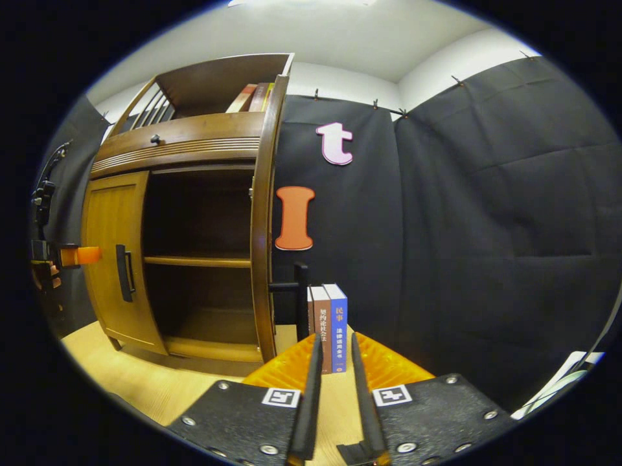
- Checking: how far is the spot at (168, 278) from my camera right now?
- about 74.9 centimetres
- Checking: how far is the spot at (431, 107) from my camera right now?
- about 83.6 centimetres
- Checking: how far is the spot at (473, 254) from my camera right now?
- about 63.5 centimetres
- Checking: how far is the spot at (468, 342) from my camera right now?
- about 54.5 centimetres
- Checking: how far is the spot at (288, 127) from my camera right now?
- about 105.6 centimetres
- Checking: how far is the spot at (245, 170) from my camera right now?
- about 44.9 centimetres
